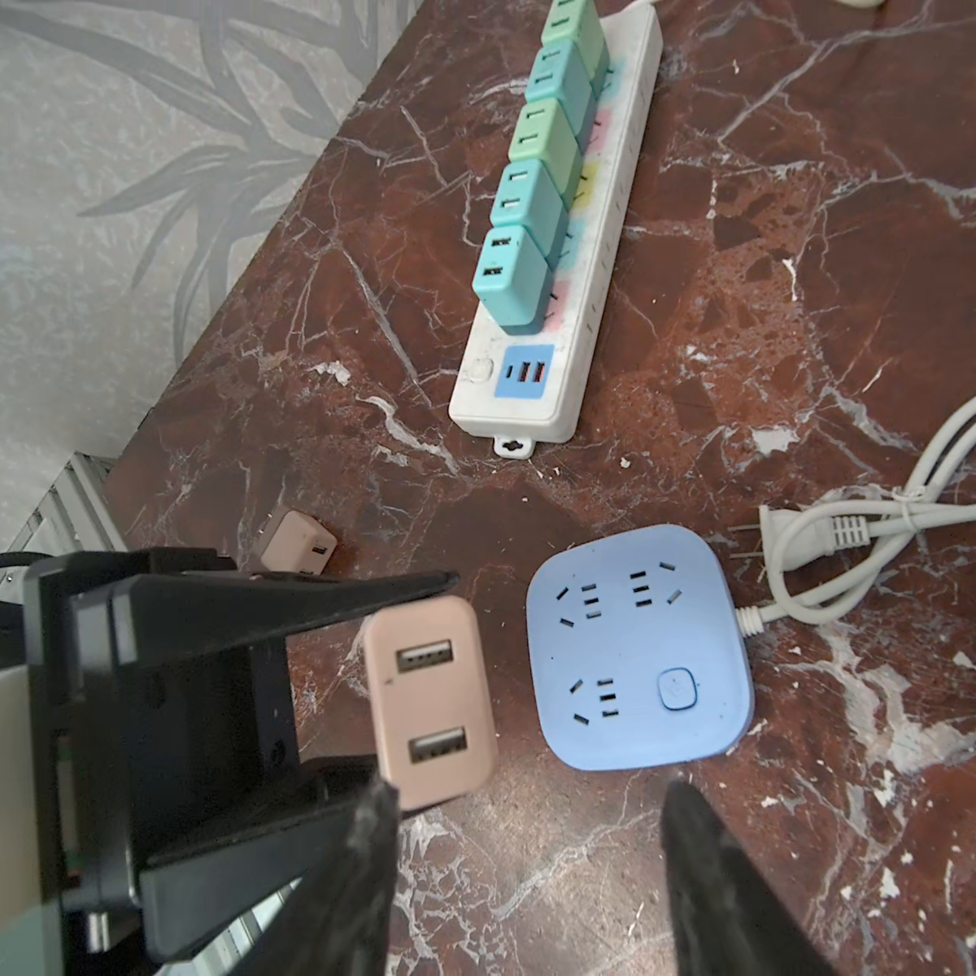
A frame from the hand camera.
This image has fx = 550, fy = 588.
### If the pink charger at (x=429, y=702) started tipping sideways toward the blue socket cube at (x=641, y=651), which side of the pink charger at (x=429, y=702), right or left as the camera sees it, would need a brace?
right

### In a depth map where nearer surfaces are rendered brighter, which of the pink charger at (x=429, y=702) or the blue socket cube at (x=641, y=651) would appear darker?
the blue socket cube

